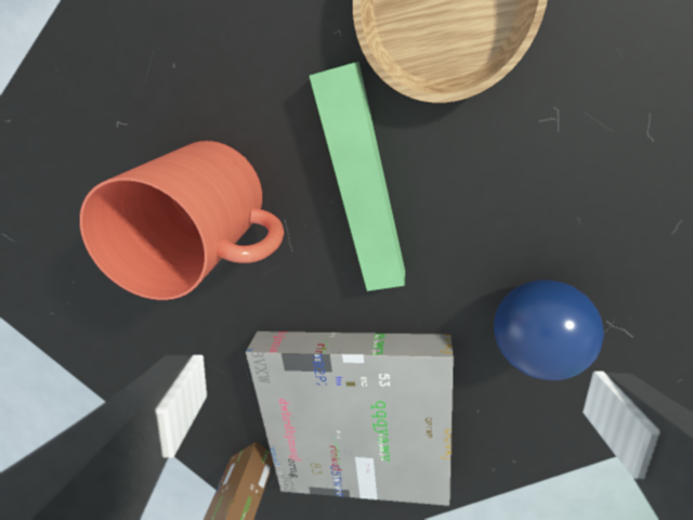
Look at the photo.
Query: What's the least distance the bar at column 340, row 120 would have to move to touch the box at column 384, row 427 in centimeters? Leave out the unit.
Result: 5.4
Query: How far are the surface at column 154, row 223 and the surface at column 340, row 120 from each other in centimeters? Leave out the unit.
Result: 15.0
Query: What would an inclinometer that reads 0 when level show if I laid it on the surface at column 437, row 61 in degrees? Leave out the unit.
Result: 0
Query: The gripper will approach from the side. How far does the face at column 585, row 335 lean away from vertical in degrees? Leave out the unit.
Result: 52
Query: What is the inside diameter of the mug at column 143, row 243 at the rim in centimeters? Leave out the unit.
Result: 7.1
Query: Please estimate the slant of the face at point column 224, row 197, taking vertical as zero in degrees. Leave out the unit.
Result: 0
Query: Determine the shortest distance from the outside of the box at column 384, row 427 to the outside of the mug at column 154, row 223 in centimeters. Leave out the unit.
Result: 9.3
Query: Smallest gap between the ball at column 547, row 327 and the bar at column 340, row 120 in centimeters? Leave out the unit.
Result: 6.7
